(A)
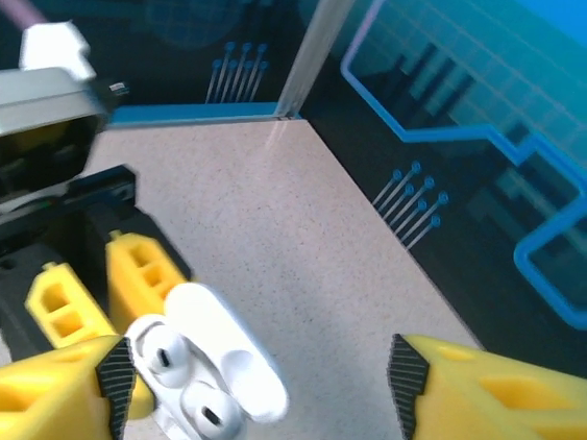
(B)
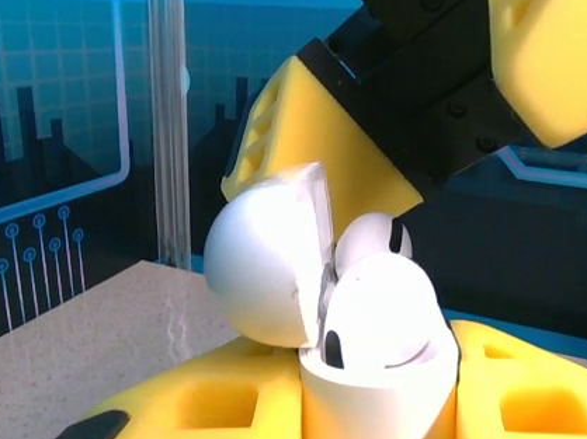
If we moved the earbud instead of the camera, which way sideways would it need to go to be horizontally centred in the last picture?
Left.
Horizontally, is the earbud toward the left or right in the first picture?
Left.
